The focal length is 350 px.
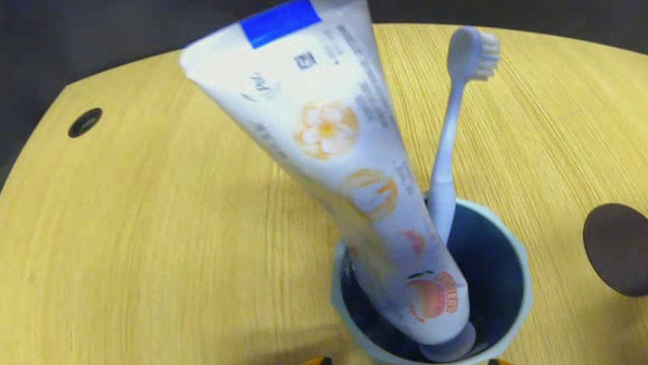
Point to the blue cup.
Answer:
[516, 299]

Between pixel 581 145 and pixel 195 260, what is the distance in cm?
34.0

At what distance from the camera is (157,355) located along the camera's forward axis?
182 mm

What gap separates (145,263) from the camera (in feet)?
0.739

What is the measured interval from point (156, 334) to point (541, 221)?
0.284 metres

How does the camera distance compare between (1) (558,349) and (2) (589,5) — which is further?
(2) (589,5)

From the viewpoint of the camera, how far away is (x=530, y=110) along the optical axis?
0.286m

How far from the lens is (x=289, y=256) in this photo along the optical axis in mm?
218

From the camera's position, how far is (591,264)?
0.604 feet

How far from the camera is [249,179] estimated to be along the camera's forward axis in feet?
0.859

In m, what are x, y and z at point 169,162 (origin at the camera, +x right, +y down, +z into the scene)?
(-0.136, -0.022, 0.284)

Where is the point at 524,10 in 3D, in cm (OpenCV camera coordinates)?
(24.9, -27.9, 36.1)

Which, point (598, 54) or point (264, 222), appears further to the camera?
point (598, 54)

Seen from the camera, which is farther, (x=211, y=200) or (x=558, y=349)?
(x=211, y=200)

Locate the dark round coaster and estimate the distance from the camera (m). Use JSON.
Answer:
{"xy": [625, 249], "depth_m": 0.186}

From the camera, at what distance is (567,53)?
1.168 ft

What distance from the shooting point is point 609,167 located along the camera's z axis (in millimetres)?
235

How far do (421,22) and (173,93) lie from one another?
0.316 meters

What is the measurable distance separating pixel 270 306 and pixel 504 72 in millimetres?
344
